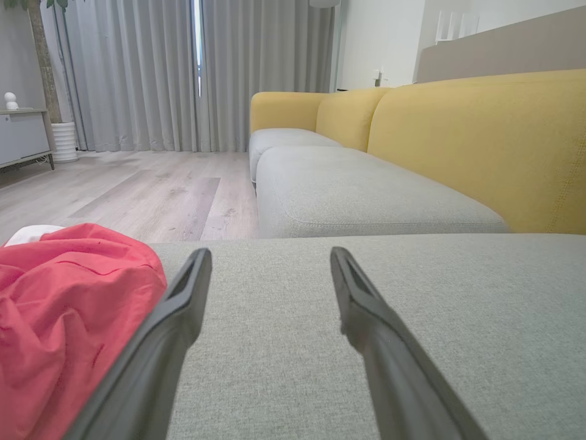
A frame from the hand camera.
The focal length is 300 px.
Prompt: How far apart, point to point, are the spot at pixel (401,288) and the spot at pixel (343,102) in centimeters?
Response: Straight line: 198.3 centimetres.

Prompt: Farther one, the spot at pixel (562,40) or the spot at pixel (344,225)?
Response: It's the spot at pixel (562,40).

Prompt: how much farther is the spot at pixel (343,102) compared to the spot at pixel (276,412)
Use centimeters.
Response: Looks like 190.6 centimetres.

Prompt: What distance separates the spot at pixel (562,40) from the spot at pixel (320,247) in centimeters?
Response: Roughly 116.0 centimetres in a straight line.

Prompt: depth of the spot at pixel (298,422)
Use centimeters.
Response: About 18.3 centimetres.

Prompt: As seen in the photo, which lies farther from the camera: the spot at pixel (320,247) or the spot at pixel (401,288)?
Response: The spot at pixel (320,247).

